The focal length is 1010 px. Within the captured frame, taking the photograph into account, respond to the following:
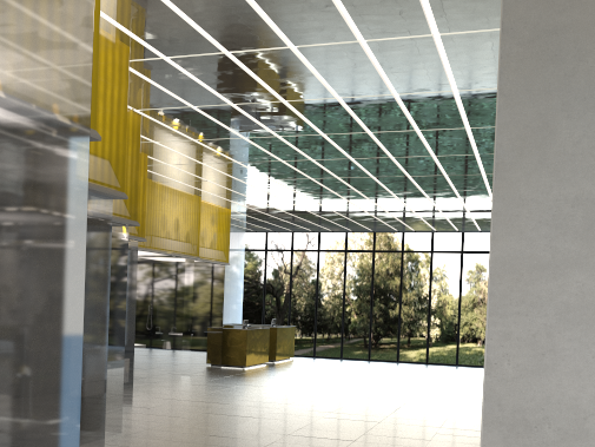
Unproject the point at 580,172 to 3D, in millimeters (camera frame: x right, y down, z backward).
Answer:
(2170, -370, -9338)

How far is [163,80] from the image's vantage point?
16015 mm

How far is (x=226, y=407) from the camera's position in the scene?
24.2 metres

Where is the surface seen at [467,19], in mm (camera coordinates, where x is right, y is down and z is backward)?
(1837, -2330, -13193)

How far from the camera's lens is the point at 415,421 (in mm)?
23795

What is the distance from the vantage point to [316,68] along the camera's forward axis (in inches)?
612

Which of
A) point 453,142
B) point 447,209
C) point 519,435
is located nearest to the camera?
point 519,435

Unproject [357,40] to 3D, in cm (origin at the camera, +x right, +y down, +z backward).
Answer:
(68, -230, -1399)

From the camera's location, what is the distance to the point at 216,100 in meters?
17.7

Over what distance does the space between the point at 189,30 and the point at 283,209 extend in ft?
82.3

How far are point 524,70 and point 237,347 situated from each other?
30.1m

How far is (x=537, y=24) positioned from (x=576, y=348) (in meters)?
2.68

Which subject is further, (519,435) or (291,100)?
(291,100)

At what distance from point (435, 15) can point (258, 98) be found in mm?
5108

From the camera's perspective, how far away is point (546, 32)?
948 cm

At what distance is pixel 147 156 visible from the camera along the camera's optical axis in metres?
24.5

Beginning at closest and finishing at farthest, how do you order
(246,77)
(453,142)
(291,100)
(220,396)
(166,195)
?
(246,77) < (291,100) < (453,142) < (220,396) < (166,195)

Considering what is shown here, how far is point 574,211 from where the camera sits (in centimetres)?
932

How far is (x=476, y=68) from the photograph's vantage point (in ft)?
52.0

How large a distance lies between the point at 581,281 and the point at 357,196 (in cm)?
2422

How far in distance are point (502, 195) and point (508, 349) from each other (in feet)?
4.25

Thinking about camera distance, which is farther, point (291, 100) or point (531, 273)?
point (291, 100)

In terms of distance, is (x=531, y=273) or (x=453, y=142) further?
(x=453, y=142)
